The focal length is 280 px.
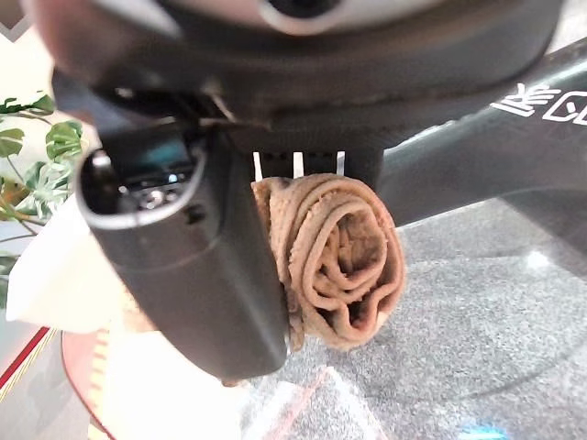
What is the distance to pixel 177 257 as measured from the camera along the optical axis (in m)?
0.067

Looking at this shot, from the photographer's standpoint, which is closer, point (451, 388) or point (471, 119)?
point (471, 119)

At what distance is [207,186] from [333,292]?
1.78 inches

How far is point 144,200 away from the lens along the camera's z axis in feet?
0.210

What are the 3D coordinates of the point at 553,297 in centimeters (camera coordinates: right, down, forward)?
(35.9, 9.6, 38.9)

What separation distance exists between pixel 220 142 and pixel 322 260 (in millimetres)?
42

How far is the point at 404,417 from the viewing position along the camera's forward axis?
0.416m

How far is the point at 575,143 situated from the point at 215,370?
19.5 centimetres

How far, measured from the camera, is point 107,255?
66 millimetres

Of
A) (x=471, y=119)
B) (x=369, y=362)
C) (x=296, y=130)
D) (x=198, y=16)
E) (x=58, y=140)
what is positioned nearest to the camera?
(x=198, y=16)

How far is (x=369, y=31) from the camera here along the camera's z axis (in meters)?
0.045

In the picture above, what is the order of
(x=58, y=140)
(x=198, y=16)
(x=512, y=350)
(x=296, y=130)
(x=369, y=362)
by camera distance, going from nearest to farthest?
(x=198, y=16)
(x=296, y=130)
(x=512, y=350)
(x=369, y=362)
(x=58, y=140)

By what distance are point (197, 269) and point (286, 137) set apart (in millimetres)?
41

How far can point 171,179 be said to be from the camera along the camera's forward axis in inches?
2.63

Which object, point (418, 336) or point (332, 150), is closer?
point (332, 150)

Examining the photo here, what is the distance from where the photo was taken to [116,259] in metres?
0.067

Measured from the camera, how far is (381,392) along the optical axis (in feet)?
1.472

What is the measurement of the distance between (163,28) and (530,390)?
0.510 m

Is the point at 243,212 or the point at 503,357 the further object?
the point at 503,357

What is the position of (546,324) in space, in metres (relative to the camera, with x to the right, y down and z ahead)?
(0.339, 0.130, 0.377)

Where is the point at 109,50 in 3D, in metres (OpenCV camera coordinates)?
(-0.032, -0.031, 0.048)

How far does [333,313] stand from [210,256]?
1.56 inches

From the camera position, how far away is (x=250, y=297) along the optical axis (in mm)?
80
